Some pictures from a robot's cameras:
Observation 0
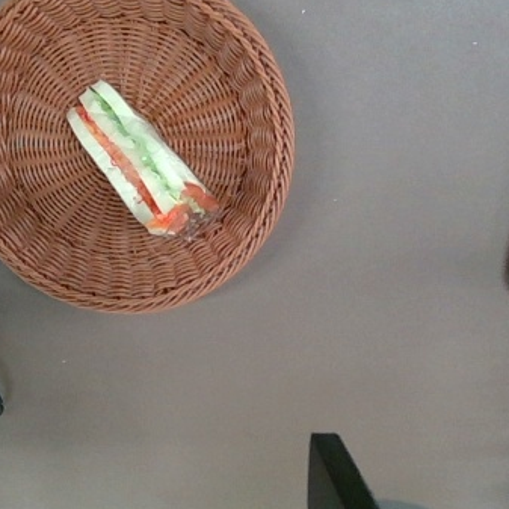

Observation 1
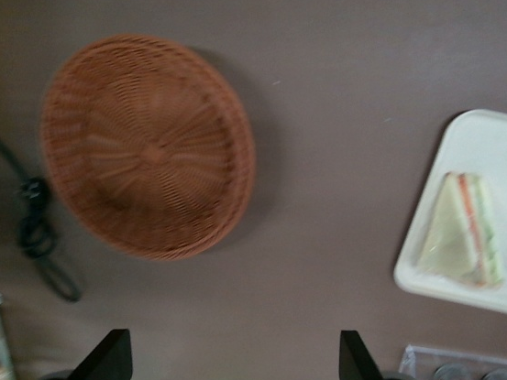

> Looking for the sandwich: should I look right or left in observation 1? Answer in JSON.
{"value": "right"}
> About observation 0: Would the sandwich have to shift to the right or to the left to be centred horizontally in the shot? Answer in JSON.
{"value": "right"}
